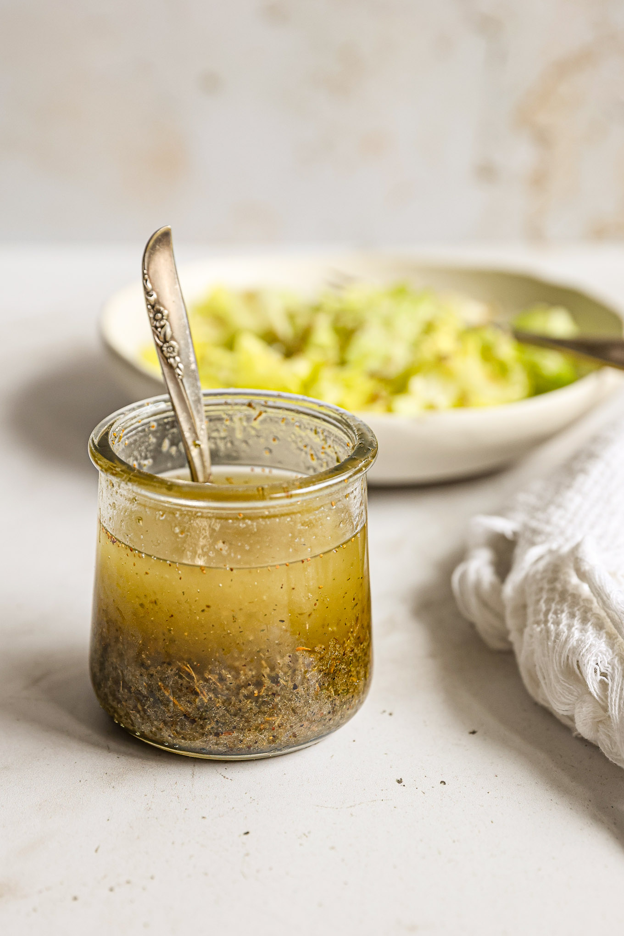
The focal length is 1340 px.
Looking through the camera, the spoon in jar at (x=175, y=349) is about 35.3 centimetres away.
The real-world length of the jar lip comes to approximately 7.4 centimetres.
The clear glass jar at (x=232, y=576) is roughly 7.0 centimetres across.
